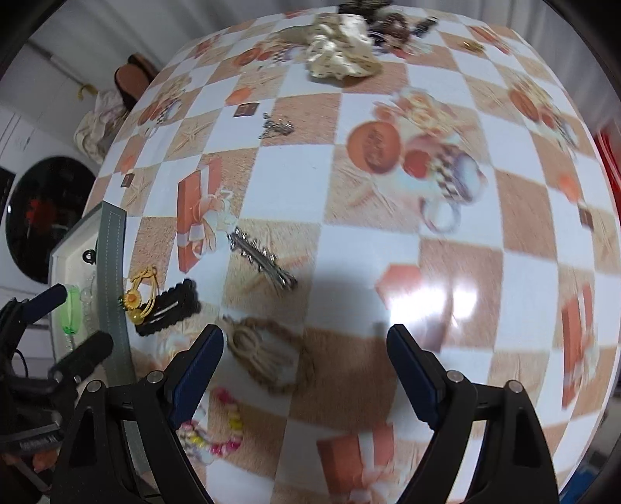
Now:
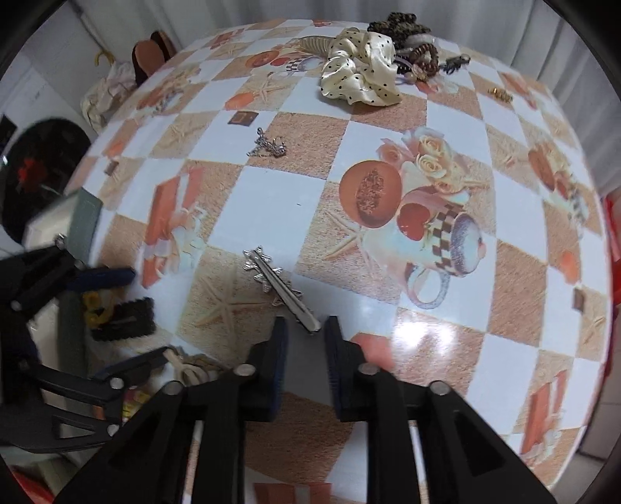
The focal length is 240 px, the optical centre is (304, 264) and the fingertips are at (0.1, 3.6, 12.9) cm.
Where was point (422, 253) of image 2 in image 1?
[430, 188]
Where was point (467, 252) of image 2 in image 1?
[469, 182]
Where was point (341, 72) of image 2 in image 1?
[325, 53]
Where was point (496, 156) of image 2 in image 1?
[479, 100]
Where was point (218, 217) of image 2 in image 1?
[245, 193]
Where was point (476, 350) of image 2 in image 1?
[499, 268]
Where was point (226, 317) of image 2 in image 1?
[269, 276]
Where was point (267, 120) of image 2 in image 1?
[269, 107]
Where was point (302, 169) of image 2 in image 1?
[311, 139]
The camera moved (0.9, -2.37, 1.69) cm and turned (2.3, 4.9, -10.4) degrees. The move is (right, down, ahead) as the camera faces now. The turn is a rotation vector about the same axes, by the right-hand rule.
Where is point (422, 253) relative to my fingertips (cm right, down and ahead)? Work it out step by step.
Match in image 1: (430, 188)
Lens distortion: too large to triangulate
Estimated depth ≈ 13.2 cm
Right of the camera ≈ 7.1 cm
Down from the camera ≈ -0.7 cm
Offset = (right, down, depth) − fingertips = (7.1, -0.7, 13.2) − (0.1, 3.6, 12.9) = (7.0, -4.3, 0.3) cm
Between the fingers? no
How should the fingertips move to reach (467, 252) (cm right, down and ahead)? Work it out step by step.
Match in image 1: (469, 182)
Lens distortion: too large to triangulate
Estimated depth ≈ 12.8 cm
Right of the camera ≈ 10.5 cm
Down from the camera ≈ -0.8 cm
Offset = (right, down, depth) − fingertips = (10.5, -0.8, 12.8) − (0.1, 3.6, 12.9) = (10.4, -4.4, -0.1) cm
Between the fingers? no
